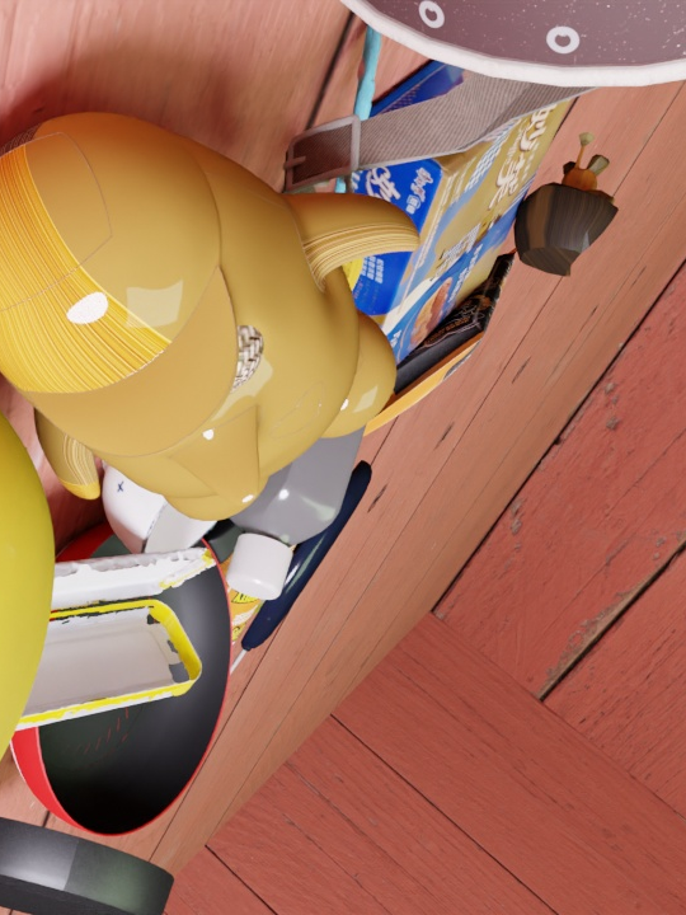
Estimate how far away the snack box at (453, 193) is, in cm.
76.7
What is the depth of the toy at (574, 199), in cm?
79.4
